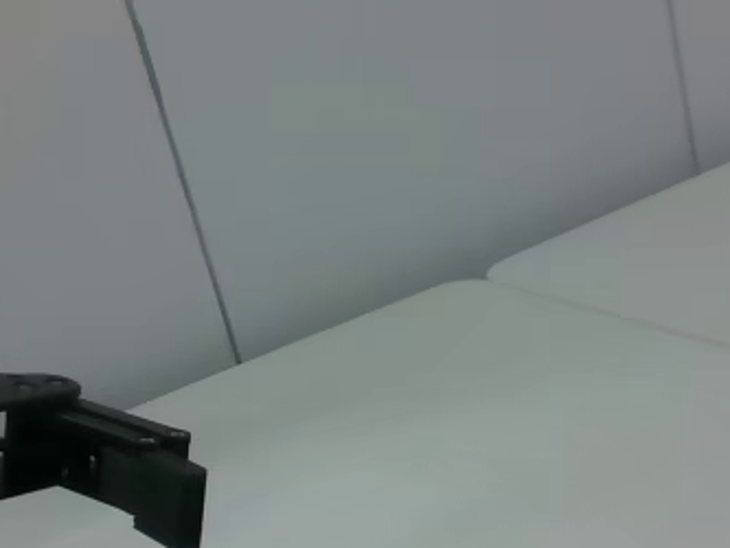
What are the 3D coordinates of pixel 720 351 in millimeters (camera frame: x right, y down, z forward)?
(182, 41, 698)

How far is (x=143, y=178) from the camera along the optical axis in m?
0.888

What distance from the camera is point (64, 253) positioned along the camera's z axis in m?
0.878

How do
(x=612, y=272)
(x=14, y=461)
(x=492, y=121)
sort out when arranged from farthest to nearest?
(x=492, y=121)
(x=612, y=272)
(x=14, y=461)

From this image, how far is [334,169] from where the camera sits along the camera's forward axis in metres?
0.939

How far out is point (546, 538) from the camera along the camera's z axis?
562mm

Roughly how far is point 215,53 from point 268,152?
7.6 centimetres

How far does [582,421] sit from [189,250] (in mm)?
348

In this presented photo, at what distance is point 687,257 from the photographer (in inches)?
33.29

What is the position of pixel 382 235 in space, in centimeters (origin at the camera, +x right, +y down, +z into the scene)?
(1.3, -2.8, 96.3)

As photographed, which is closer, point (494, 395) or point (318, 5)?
point (494, 395)

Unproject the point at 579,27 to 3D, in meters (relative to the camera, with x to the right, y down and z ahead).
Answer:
(0.154, -0.177, 0.988)

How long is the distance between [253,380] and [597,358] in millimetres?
233

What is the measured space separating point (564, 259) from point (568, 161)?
0.406 ft

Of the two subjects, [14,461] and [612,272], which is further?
[612,272]

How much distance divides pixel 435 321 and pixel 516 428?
199 mm

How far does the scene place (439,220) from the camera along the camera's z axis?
97.8cm

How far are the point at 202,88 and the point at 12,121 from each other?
128 millimetres

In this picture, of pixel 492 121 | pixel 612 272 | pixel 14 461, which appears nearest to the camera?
pixel 14 461

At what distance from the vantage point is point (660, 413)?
0.648 m

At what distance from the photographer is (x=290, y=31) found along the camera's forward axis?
2.969 ft

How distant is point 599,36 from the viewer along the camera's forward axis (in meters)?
0.995
